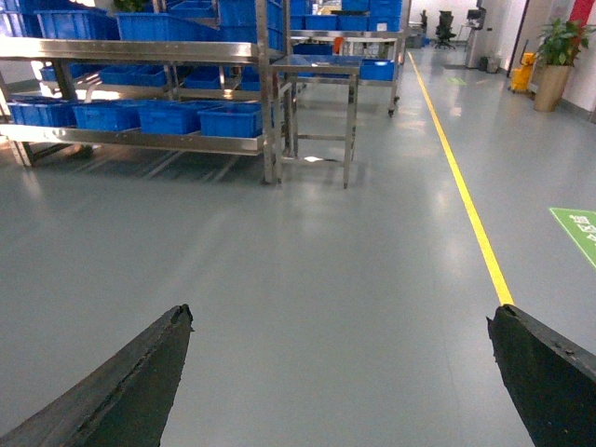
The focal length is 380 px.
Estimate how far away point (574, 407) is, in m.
0.074
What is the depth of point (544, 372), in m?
0.080
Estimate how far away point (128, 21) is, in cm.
219.0
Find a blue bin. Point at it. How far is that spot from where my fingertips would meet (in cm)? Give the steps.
Where the fingertips would meet: pixel (337, 316), depth ≈ 10.1 cm
Blue bin: pixel (237, 120), depth ≈ 233.3 cm
Forward = object depth − fingertip depth = 233.3 − 10.1 = 223.2 cm
Right of the fingertips ≈ -42.7 cm
Down from the fingertips ≈ -71.8 cm
Straight-line distance = √(forward² + right² + down²) = √(223.2² + (-42.7)² + (-71.8)²) = 238.3 cm
